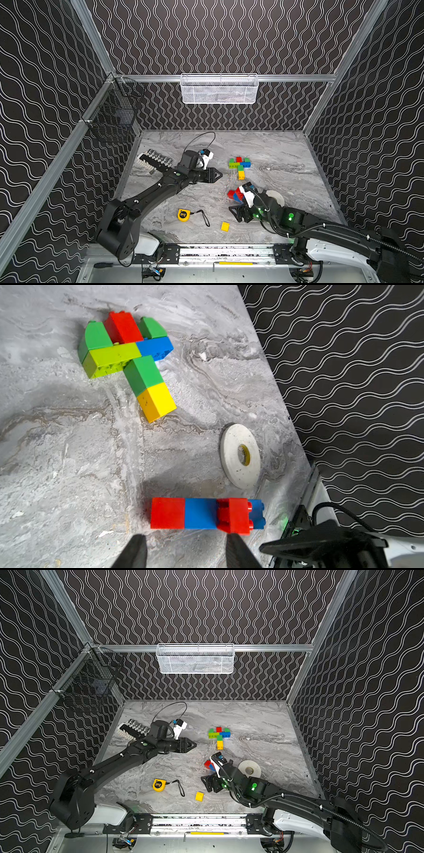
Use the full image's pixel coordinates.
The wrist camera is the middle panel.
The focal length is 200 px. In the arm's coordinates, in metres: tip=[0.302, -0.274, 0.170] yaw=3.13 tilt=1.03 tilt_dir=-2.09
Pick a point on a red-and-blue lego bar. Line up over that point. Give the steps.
Red-and-blue lego bar: at (201, 514)
Going straight down, the gripper lands at: (94, 531)
Error right in the picture: about 0.099 m
Error up in the picture: about 0.016 m
Picture right, in the arm's axes = (cos(yaw), sin(yaw)) = (cos(3.13), sin(3.13)) = (-1.000, 0.012)
Picture up, in the arm's axes = (-sin(yaw), cos(yaw)) = (-0.012, -1.000)
Move = error right * picture right + error up * picture up = 0.099 * (-1.000, 0.012) + 0.016 * (-0.012, -1.000) = (-0.099, -0.015) m
Goal = tip + move = (0.302, -0.274) + (-0.099, -0.015) = (0.203, -0.289) m
Length of the move = sqrt((-0.099)^2 + (-0.015)^2) = 0.100 m
Lined up to begin with (within 0.02 m)? 0.100 >= 0.02, so no
